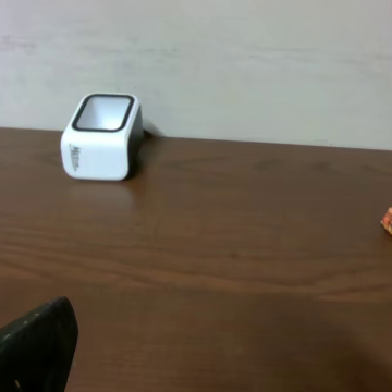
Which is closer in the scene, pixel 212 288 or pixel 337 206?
pixel 212 288

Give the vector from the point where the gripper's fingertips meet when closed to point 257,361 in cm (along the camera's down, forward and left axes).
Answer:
(9.1, 16.8, -3.3)

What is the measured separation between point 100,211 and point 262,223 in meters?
0.192

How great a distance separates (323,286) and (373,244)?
0.094m

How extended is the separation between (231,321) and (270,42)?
0.410 metres

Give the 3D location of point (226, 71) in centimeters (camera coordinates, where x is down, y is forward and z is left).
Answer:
(-19.5, 55.0, -4.8)

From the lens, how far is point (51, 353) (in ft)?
0.288

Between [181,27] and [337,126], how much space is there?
0.292 metres

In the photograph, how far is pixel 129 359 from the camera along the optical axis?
273 millimetres

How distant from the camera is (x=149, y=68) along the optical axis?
56.6cm

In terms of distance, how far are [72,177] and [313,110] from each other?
0.382m

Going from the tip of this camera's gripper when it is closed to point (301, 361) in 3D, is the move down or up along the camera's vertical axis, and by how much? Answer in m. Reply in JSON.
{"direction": "down", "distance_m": 0.091}

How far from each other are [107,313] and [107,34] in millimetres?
421

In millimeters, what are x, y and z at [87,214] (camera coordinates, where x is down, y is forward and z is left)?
(22, 435, 124)

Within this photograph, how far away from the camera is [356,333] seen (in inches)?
10.80

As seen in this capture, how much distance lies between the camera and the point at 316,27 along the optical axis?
0.495 meters

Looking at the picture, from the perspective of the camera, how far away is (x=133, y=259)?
367mm

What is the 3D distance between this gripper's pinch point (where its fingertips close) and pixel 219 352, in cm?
19.7

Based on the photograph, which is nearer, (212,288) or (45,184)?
(212,288)

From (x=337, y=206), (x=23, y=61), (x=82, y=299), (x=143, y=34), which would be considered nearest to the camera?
(x=82, y=299)

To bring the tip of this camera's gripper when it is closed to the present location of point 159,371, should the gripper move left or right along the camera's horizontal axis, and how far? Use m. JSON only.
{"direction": "left", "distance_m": 0.039}

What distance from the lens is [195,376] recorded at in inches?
10.09

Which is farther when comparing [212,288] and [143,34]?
[143,34]

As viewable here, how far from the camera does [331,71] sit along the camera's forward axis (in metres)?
0.524

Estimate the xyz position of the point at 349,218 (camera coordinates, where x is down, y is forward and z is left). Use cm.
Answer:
(2.8, 41.2, -18.9)

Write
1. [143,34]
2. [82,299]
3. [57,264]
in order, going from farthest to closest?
[143,34] > [57,264] > [82,299]

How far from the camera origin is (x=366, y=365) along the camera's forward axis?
251mm
